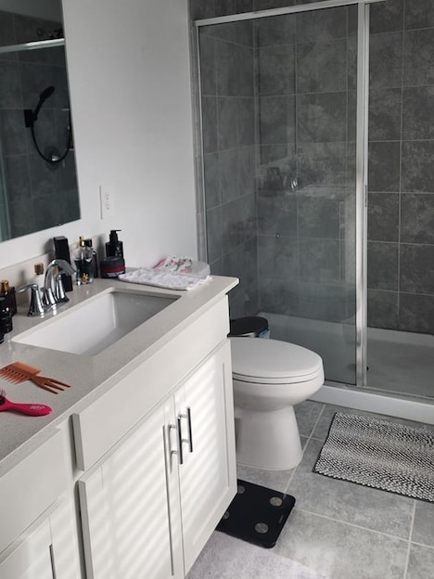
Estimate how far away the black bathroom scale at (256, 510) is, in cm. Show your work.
Edge pixels: (230, 504), (285, 524)
True size ≈ 22.4 cm
Size in the image = √((285 - 230)² + (524 - 504)²) = 59 px
Focal length ≈ 550 px
Depth = focal length · true size / size in the image = 550 · 22.4 / 59 = 208.8 cm
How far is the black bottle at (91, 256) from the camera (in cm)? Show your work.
Edge pixels: (88, 238), (97, 277)
True size ≈ 14.8 cm
Size in the image = √((97 - 88)² + (277 - 238)²) = 40 px
Depth = focal length · true size / size in the image = 550 · 14.8 / 40 = 203.5 cm
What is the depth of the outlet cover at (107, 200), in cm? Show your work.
Edge pixels: (103, 186), (104, 219)
True size ≈ 13.5 cm
Size in the image = √((104 - 103)² + (219 - 186)²) = 33 px
Depth = focal length · true size / size in the image = 550 · 13.5 / 33 = 225.0 cm
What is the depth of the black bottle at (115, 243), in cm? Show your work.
Edge pixels: (113, 229), (115, 258)
True size ≈ 10.8 cm
Size in the image = √((115 - 113)² + (258 - 229)²) = 29 px
Depth = focal length · true size / size in the image = 550 · 10.8 / 29 = 204.8 cm
